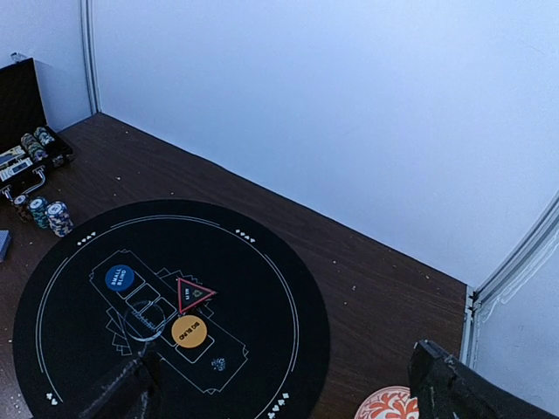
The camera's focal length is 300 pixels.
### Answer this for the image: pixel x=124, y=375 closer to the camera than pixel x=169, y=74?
yep

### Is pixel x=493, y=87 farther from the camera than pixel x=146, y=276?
nope

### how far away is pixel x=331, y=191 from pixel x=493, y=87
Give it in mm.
343 millimeters

